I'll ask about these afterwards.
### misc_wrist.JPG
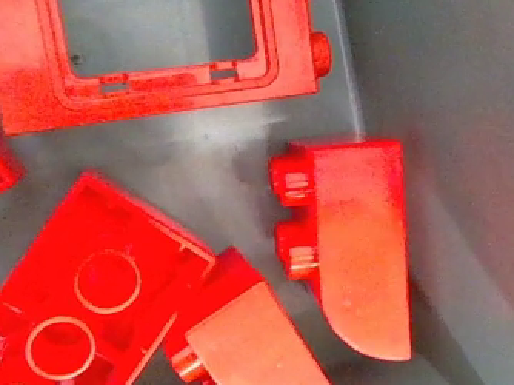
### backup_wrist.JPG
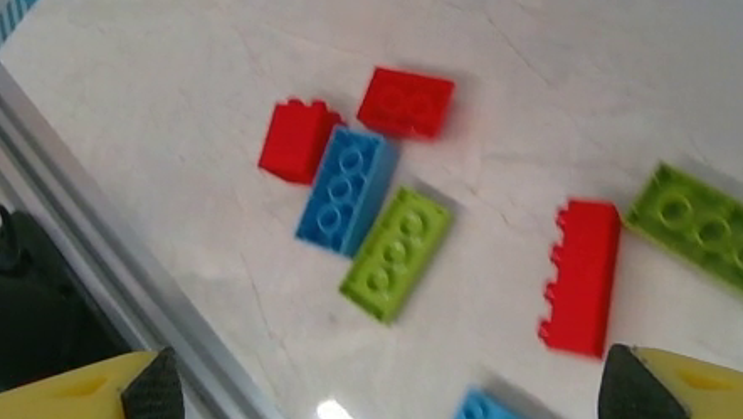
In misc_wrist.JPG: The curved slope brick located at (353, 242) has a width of 28 mm.
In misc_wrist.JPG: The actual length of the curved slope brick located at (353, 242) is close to 44 mm.
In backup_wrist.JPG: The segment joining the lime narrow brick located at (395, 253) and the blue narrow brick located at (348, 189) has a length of 42 mm.
